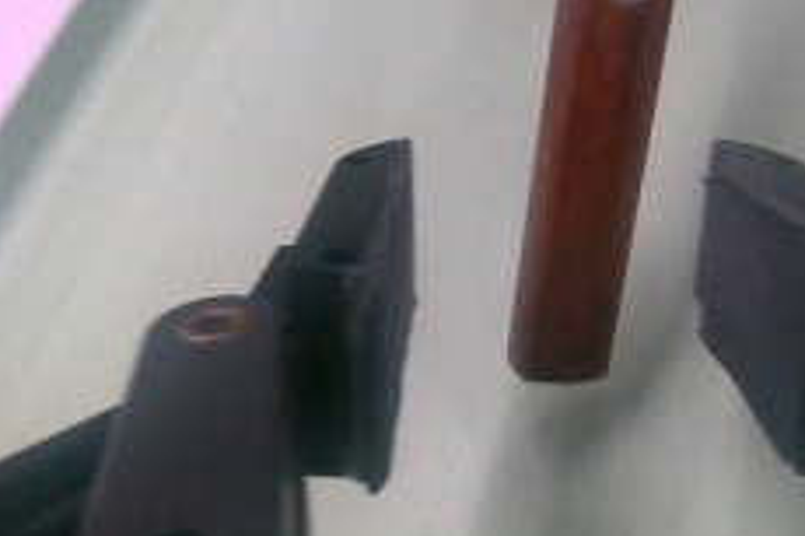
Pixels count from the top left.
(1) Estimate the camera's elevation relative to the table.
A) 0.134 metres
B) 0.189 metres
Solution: A
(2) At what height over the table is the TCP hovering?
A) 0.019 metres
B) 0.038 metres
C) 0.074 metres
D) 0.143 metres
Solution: B
